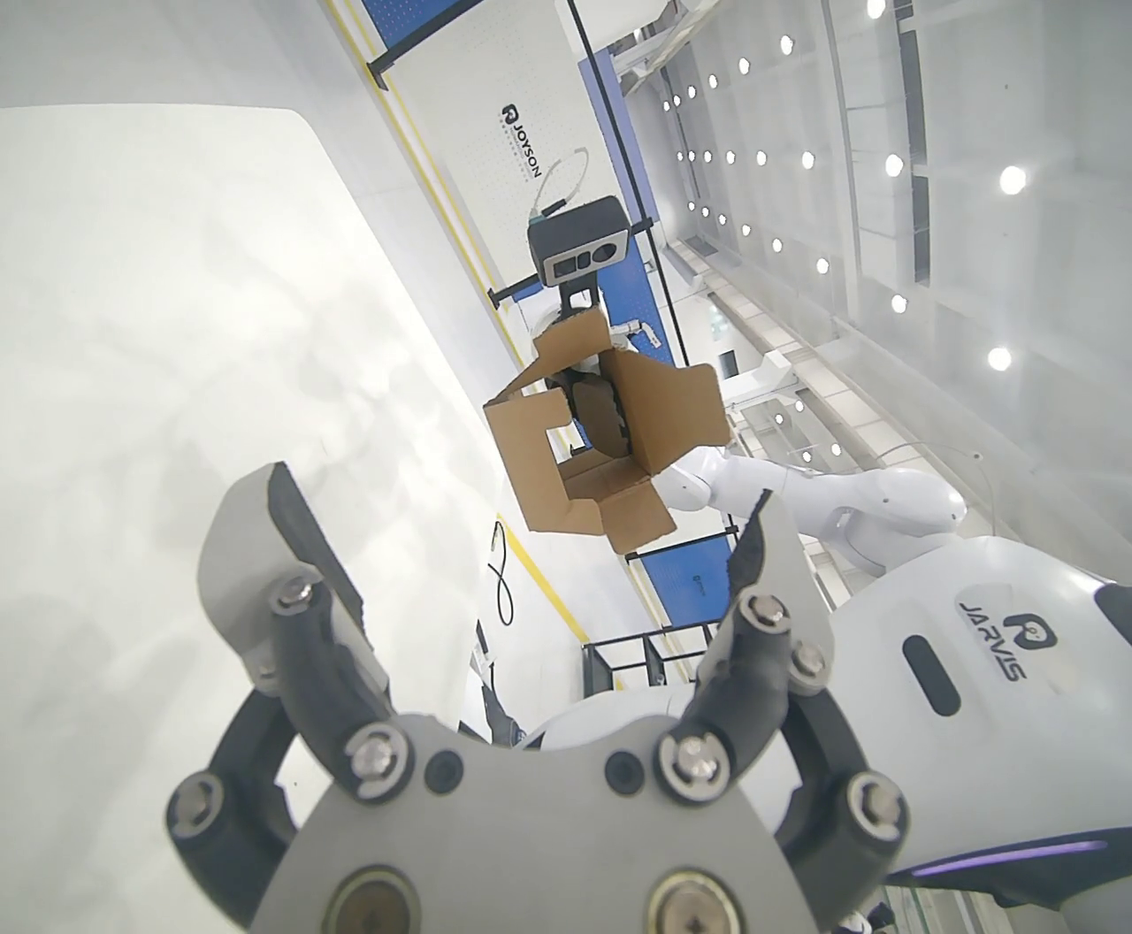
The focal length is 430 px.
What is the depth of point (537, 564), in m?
2.358
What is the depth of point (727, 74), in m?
5.088
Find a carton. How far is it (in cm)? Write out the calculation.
Pixel: (603, 491)
Edges: (540, 531), (649, 357)
Size in the image = √((649 − 540)² + (531 − 357)²) = 205 px
Real size ≈ 11.4 cm
Distance from the camera = focal length × real size / size in the image = 430 × 11.4 / 205 = 23.9 cm
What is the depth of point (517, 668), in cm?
182.4
